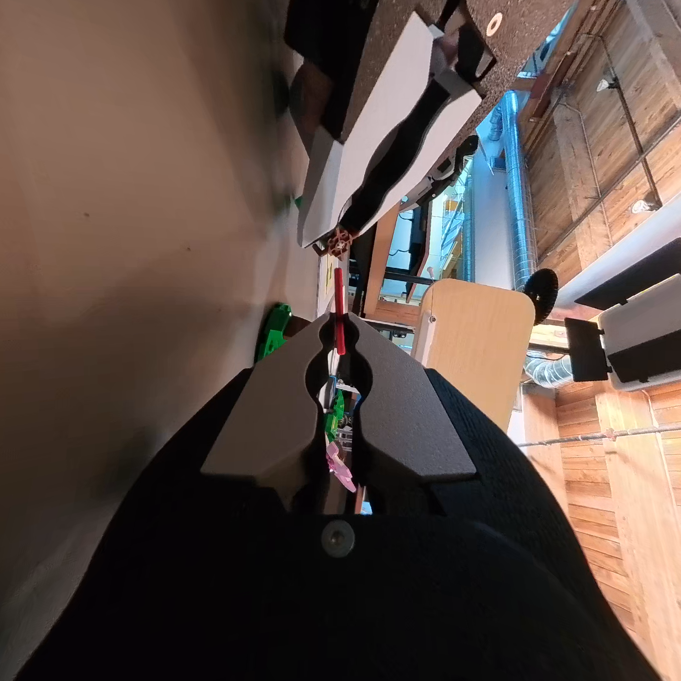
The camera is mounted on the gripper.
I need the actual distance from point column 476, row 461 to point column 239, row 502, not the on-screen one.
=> 5.4 centimetres
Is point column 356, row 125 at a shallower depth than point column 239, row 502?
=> no
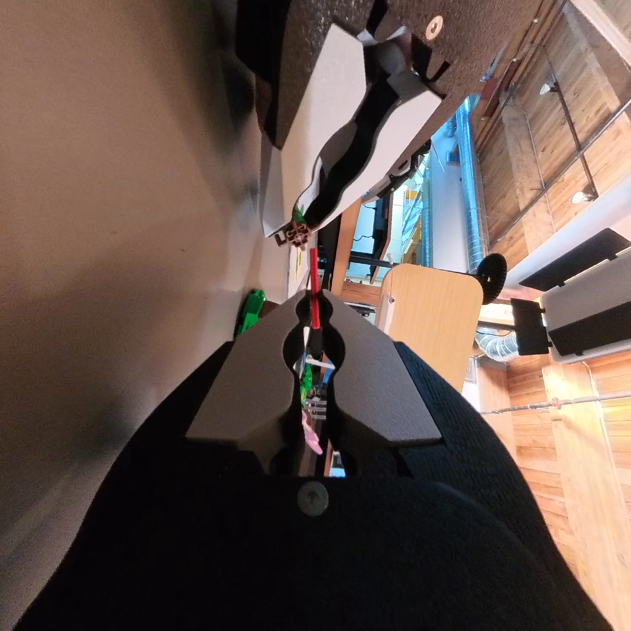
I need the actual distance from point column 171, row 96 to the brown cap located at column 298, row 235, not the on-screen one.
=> 8.8 centimetres
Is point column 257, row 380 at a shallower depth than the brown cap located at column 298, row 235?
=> yes
